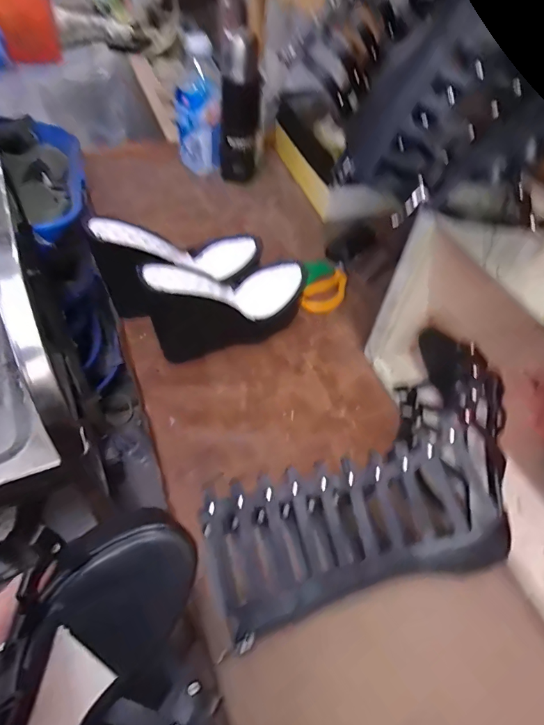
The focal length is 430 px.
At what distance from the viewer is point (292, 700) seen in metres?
0.341

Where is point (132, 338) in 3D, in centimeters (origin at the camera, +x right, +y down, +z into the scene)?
(-18.4, -3.2, 56.6)

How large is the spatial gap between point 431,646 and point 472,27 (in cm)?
51.6

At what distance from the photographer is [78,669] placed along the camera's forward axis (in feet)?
0.882

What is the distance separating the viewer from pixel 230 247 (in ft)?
2.049

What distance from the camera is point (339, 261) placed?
70.2cm

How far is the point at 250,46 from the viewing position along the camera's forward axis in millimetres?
675

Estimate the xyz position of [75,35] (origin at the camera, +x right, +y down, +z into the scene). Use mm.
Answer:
(-542, -902, 1182)

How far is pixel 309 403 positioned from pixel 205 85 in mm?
600

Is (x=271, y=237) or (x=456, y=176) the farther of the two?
(x=271, y=237)

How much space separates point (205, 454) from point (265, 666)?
203 mm

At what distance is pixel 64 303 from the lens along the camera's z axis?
89.3cm

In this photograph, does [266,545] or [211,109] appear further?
[211,109]

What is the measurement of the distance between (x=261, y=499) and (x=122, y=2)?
144.6 cm

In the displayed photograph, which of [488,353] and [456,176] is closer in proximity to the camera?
[456,176]

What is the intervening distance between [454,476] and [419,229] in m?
0.250

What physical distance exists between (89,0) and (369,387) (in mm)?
1196

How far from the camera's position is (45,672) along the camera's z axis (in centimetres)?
25.4

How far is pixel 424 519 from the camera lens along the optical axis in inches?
15.64

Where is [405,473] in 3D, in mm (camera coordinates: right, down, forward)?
(127, 106, 409)

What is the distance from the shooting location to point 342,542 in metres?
0.390

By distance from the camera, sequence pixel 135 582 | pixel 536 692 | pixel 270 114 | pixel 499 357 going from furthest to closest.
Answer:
pixel 270 114 > pixel 499 357 > pixel 536 692 > pixel 135 582

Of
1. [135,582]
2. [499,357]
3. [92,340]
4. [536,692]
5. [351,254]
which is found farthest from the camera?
[92,340]
